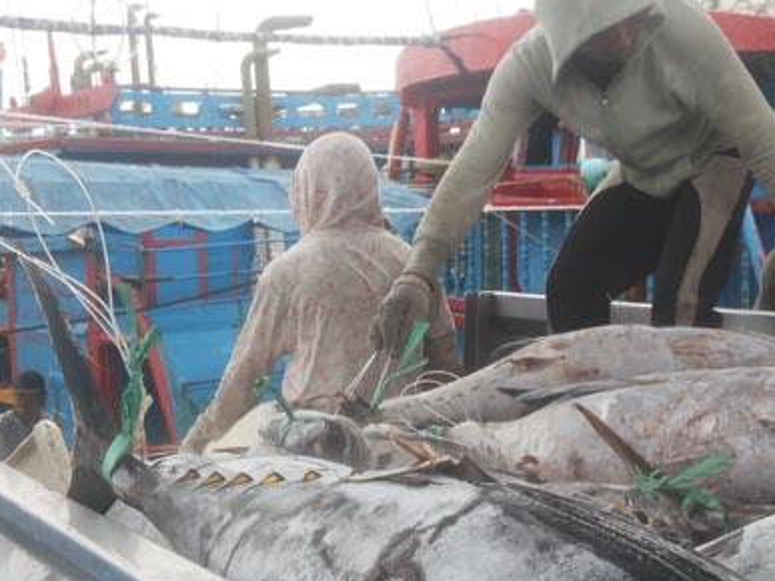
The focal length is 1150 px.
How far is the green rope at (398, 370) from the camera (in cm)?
260.7
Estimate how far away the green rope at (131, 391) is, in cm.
194.9
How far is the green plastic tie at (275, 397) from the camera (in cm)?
225.4
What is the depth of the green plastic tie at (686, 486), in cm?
189.2
